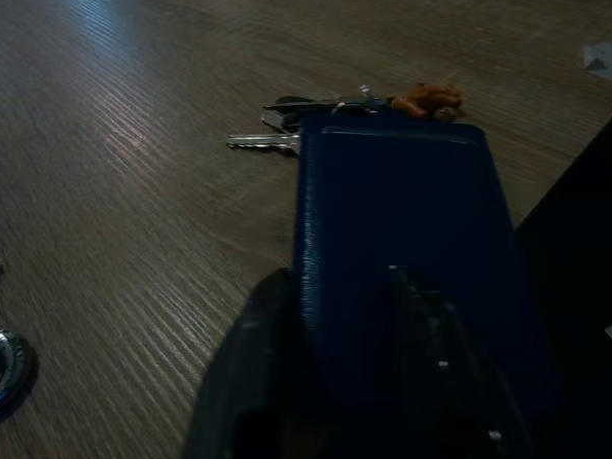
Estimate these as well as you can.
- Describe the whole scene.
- In dim light, a dark blue, flat rectangular item with rounded corners lies near the middle of the view. A bunch of keys with an orange-brown charm sits by its far edge, and blurry dark gripper fingers show at the bottom. A round, shiny object is partly visible on the left, and a large black shape is on the right.
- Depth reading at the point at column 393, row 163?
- The distance between the lens and the point at column 393, row 163 is 132 mm.
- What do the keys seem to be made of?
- Metal
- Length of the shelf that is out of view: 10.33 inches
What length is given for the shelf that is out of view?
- 10.33 inches
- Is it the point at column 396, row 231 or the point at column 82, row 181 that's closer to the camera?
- Comparing the point at column 396, row 231 with the point at column 82, row 181, the nearer to the camera is the point at column 396, row 231.
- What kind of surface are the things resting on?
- They are on a brown surface with a wood grain look.
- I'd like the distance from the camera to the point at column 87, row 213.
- The distance from the camera to the point at column 87, row 213 is 157 mm.
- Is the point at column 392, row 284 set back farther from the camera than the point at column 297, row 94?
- No
